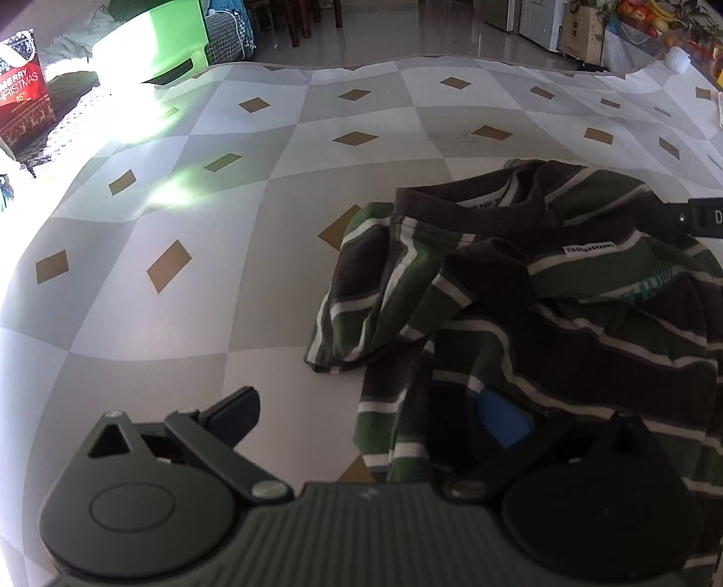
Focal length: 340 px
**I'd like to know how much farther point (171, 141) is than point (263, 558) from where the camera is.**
That's about 364 mm.

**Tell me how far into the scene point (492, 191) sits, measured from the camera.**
185 mm.

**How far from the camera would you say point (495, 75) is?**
The depth is 478 mm.

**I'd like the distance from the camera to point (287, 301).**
Depth: 218 mm.

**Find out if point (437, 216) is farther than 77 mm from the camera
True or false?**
true

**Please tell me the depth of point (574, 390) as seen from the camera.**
I'd say 162 mm.

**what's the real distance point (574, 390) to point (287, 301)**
Roughly 186 mm.

